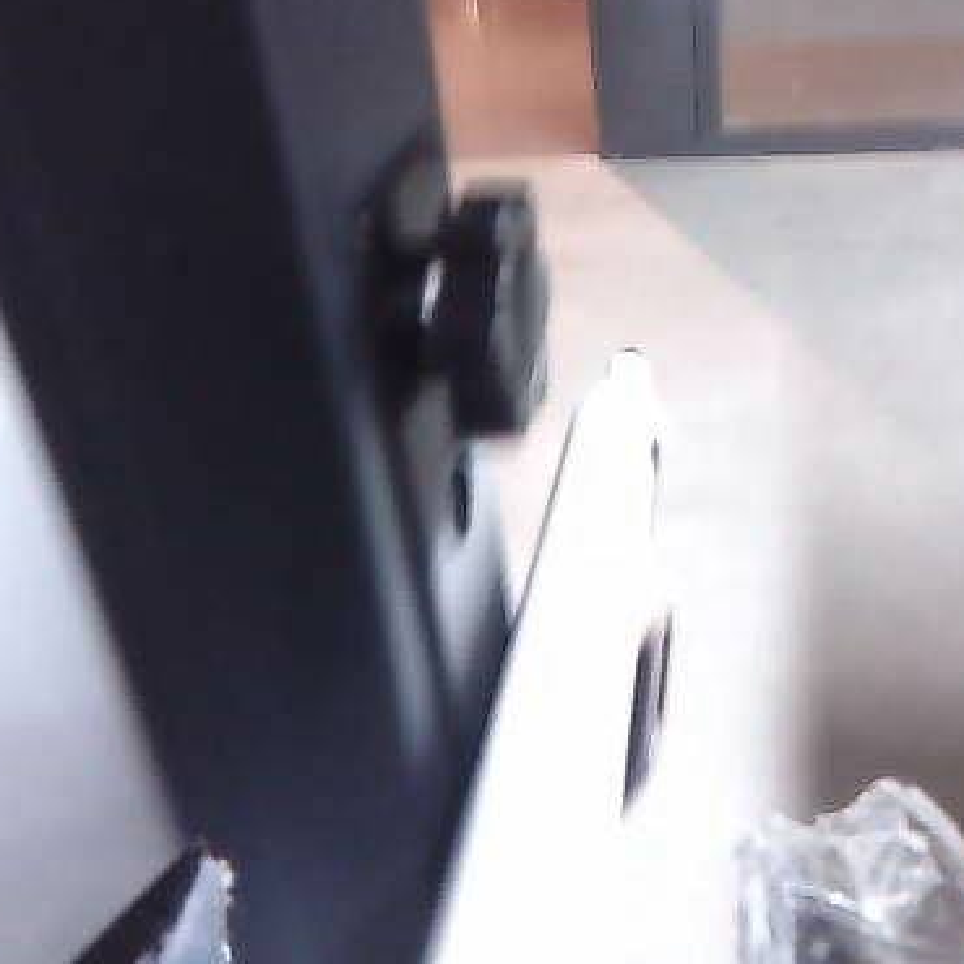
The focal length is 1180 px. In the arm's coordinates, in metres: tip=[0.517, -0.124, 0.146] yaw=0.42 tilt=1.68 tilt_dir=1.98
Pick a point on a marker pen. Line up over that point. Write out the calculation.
Marker pen: at (592, 639)
Where the gripper would land: (500, 947)
Offset right in the picture ≈ 0.007 m
Offset up in the picture ≈ 0.035 m
Picture right, in the arm's axes = (cos(yaw), sin(yaw)) = (cos(0.42), sin(0.42)) = (0.913, 0.408)
Picture up, in the arm's axes = (-sin(yaw), cos(yaw)) = (-0.408, 0.913)
Move = offset right × picture right + offset up × picture up = 0.007 × (0.913, 0.408) + 0.035 × (-0.408, 0.913) = (-0.008, 0.035) m
Goal = tip + move = (0.517, -0.124) + (-0.008, 0.035) = (0.509, -0.089) m
Distance to move = √((-0.008)² + 0.035²) = 0.036 m
Lined up before moving (within 0.02 m)? 0.036 ≥ 0.02, so no
